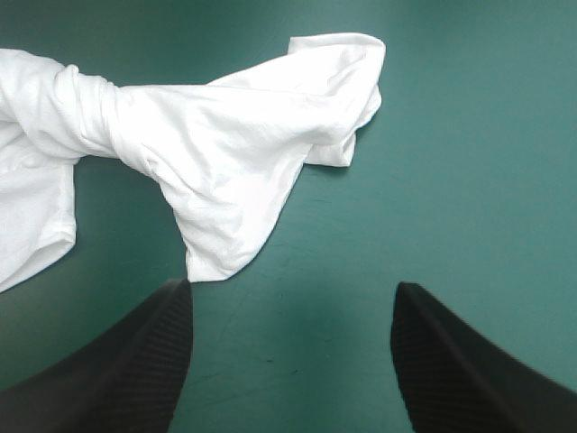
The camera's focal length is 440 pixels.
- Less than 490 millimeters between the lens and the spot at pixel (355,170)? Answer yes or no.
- Yes.
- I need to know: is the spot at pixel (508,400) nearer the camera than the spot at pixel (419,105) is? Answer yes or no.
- Yes.
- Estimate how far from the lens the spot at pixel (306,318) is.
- ~327 millimeters.
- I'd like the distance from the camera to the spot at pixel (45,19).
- ~396 millimeters.
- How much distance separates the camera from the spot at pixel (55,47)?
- ~389 millimeters.
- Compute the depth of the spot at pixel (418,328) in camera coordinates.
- ~100 millimeters.
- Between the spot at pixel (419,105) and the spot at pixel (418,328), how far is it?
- ~291 millimeters.
